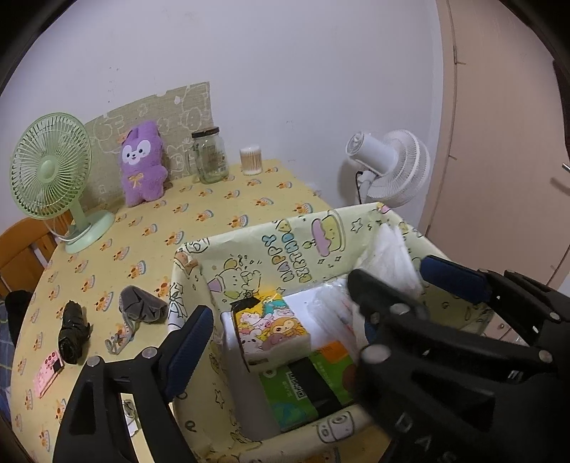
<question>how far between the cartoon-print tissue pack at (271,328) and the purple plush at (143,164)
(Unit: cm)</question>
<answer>~51.8 cm.</answer>
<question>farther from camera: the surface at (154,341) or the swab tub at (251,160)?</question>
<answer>The swab tub at (251,160).</answer>
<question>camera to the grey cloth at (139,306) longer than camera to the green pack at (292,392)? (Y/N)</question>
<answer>Y.</answer>
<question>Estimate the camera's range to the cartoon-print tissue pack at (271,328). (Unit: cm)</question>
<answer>~15.8 cm.</answer>
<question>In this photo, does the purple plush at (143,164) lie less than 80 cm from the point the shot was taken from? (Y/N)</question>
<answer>Y.</answer>
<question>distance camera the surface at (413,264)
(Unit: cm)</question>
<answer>~16.3 cm.</answer>
